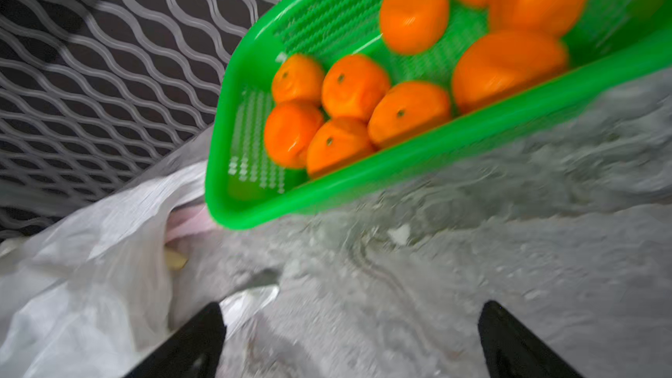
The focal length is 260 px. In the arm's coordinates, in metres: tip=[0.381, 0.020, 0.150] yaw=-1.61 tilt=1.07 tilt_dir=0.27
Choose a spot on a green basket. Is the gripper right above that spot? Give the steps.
Green basket: pixel (650, 9)
Spot straight below the gripper: (441, 327)
Error right in the image ≈ 0.160 m
Error up in the image ≈ 0.150 m
Image right, in the arm's axes = (cos(yaw), sin(yaw)) = (cos(-1.61), sin(-1.61)) = (-0.039, -0.999)
Image up, in the arm's axes = (-sin(yaw), cos(yaw)) = (0.999, -0.039)
Move = error right × image right + error up × image up = 0.160 × (-0.039, -0.999) + 0.150 × (0.999, -0.039) = (0.144, -0.166) m
New position = tip + move = (0.381, 0.020) + (0.144, -0.166) = (0.525, -0.146) m
Distance to move = √(0.144² + (-0.166)²) = 0.220 m
Lined up (within 0.02 m)? 0.220 ≥ 0.02, so no
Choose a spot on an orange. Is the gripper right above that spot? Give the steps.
Orange: pixel (413, 14)
Spot straight below the gripper: (441, 327)
Error right in the image ≈ 0.027 m (measured parallel to the ground, though from here the point appears left of the landing spot)
Error up in the image ≈ 0.262 m
Image right, in the arm's axes = (cos(yaw), sin(yaw)) = (cos(-1.61), sin(-1.61)) = (-0.039, -0.999)
Image up, in the arm's axes = (-sin(yaw), cos(yaw)) = (0.999, -0.039)
Move = error right × image right + error up × image up = 0.027 × (-0.039, -0.999) + 0.262 × (0.999, -0.039) = (0.261, -0.037) m
New position = tip + move = (0.381, 0.020) + (0.261, -0.037) = (0.642, -0.017) m
Distance to move = √(0.261² + (-0.037)²) = 0.264 m
Lined up (within 0.02 m)? 0.264 ≥ 0.02, so no
